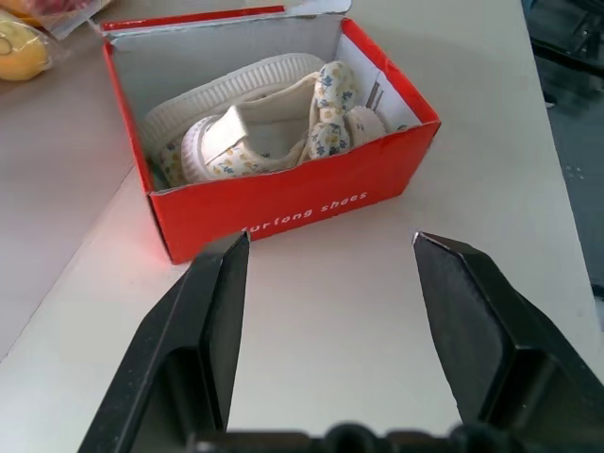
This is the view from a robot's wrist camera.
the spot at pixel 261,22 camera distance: 29.7 cm.
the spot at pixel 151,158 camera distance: 27.7 cm.
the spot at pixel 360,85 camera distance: 32.2 cm.
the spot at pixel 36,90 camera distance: 32.9 cm.
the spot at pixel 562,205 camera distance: 31.2 cm.
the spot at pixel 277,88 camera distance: 28.5 cm.
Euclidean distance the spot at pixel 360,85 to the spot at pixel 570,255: 21.7 cm.
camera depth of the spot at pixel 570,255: 28.1 cm.
